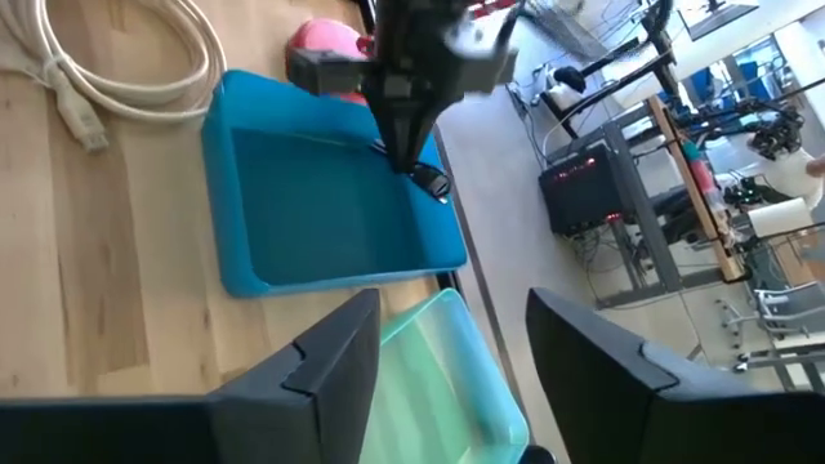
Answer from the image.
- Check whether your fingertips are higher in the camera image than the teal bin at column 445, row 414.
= yes
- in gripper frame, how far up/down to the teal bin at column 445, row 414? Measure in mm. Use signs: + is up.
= -294
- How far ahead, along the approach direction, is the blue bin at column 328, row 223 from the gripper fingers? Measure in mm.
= 318
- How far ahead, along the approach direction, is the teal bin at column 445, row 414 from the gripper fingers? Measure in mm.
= 262
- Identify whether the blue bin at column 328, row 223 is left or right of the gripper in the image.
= left
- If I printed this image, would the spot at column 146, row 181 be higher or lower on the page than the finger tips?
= higher
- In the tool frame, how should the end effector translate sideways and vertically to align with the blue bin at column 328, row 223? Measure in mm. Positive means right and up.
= -110, -91
